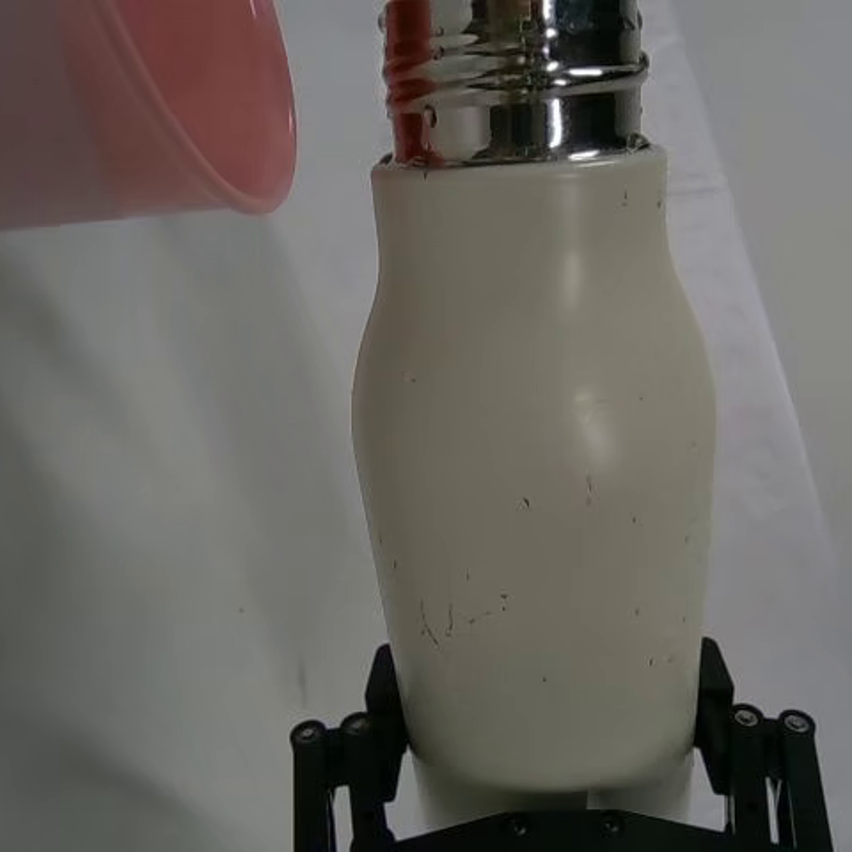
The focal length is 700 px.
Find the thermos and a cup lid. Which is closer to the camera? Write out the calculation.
Thermos: at (544, 513), depth ≈ 11.0 cm
Cup lid: at (125, 107), depth ≈ 8.8 cm
Compare the depths: 8.8 < 11.0
Closer to the camera: cup lid
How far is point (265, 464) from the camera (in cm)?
29.3
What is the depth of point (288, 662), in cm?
28.5
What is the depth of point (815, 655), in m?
0.476
